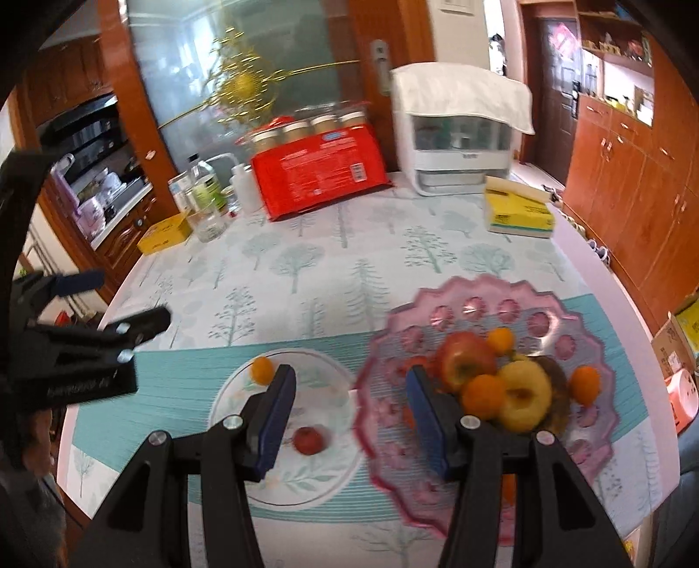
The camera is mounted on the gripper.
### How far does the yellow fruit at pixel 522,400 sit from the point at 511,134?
around 54.2 cm

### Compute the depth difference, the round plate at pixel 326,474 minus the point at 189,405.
around -6.9 cm

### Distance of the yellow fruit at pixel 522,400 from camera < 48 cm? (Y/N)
Y

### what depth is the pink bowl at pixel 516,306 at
around 27.0 cm

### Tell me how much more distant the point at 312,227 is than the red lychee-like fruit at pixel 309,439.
around 29.3 cm

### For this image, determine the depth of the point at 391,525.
around 18.6 cm

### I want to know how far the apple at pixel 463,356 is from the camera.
around 23.0 cm

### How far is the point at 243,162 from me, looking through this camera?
around 56.5 cm

